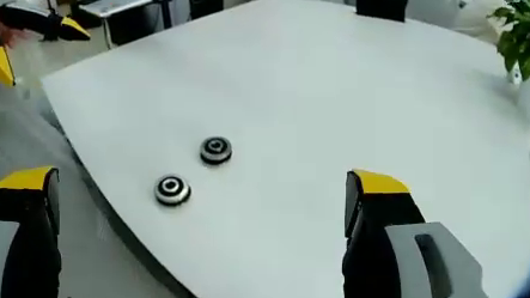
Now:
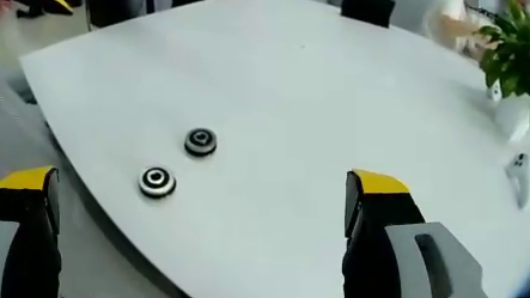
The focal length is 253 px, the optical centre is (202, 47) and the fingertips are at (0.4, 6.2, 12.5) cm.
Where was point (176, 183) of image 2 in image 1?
[190, 191]
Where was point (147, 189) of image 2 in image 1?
[162, 198]
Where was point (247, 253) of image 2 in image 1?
[258, 257]
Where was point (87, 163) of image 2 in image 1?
[108, 177]
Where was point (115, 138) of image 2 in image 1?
[133, 151]
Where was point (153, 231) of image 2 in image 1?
[168, 237]
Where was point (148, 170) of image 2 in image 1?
[163, 179]
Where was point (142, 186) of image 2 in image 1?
[158, 194]
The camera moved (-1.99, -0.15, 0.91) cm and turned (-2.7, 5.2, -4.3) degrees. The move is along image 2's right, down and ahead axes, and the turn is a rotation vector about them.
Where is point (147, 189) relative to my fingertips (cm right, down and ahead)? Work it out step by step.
Match in image 1: (162, 198)
Lens distortion: large, but it has little effect on this depth
Without the rotation = (162, 198) rotated by (2.7, -5.2, 4.3) degrees = (129, 181)
Parallax in x = 129 - 147 = -18 px
Pixels from centre = 129 - 202 = -73 px
Depth = (focal length * move right - pixels from centre * move ahead) / parallax = (253 * (-1.99) - (-73) * 0.91) / (-18) = (-503.47 - (-66.43)) / (-18) = -437.04 / (-18) = 24.3 cm
Right of the camera ~ -6.0 cm
Down from the camera ~ 15.6 cm
Offset = (right, down, depth) - fingertips = (-6.0, 15.6, 24.3) - (0.4, 6.2, 12.5) = (-6.4, 9.4, 11.8) cm
Between the fingers? no
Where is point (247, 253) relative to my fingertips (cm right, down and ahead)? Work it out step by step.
Match in image 1: (258, 257)
Lens distortion: large, but it has little effect on this depth
Without the rotation = (258, 257) rotated by (2.7, -5.2, 4.3) degrees = (218, 238)
Parallax in x = 218 - 247 = -29 px
Pixels from centre = 218 - 202 = 16 px
Depth = (focal length * move right - pixels from centre * move ahead) / parallax = (253 * (-1.99) - 16 * 0.91) / (-29) = (-503.47 - 14.56) / (-29) = -518.03 / (-29) = 17.9 cm
Right of the camera ~ 4.2 cm
Down from the camera ~ 19.5 cm
Offset = (right, down, depth) - fingertips = (4.2, 19.5, 17.9) - (0.4, 6.2, 12.5) = (3.8, 13.3, 5.4) cm
Between the fingers? no
